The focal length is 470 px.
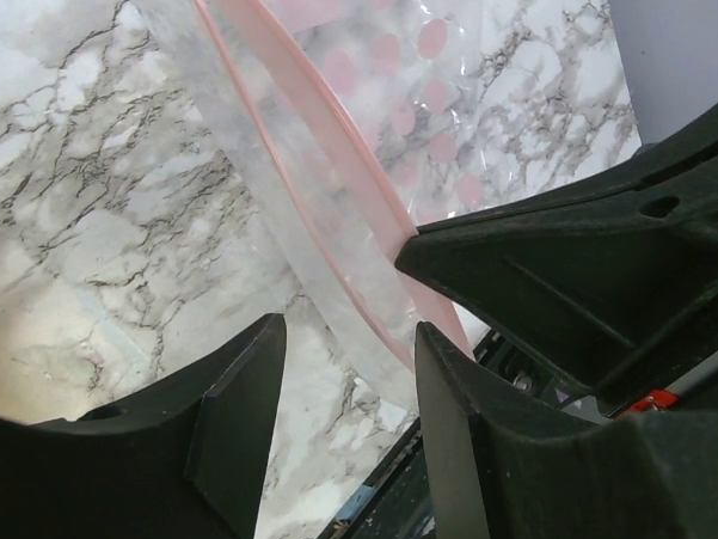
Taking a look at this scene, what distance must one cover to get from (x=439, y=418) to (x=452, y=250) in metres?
0.07

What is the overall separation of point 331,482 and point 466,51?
36.6cm

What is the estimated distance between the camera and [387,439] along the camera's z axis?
38.1 centimetres

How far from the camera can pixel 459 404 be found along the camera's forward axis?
3.16 inches

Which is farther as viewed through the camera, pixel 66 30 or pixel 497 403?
pixel 66 30

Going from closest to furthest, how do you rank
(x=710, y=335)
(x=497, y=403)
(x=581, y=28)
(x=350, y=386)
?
(x=497, y=403), (x=710, y=335), (x=350, y=386), (x=581, y=28)

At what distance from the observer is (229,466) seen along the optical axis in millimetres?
93

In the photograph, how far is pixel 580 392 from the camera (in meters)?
0.16

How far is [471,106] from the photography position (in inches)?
15.89

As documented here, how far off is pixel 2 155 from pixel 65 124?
3.1cm

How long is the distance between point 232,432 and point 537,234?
10.2cm

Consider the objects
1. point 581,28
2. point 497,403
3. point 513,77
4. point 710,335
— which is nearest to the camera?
point 497,403

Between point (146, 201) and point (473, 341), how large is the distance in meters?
0.30

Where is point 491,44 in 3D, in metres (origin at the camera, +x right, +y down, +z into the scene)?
(0.118, -0.199, 0.412)

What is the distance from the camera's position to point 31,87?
227 millimetres

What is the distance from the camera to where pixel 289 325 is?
12.59 inches

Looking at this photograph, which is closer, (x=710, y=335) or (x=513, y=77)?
(x=710, y=335)

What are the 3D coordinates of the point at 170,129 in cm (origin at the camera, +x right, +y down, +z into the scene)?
(-10.7, -7.9, 26.5)

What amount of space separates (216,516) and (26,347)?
0.21 meters

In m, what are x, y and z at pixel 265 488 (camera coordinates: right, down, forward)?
(-0.064, 0.151, 0.320)

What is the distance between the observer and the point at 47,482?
0.150ft

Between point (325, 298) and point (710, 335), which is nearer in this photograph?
point (710, 335)

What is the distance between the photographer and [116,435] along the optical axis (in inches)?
2.13
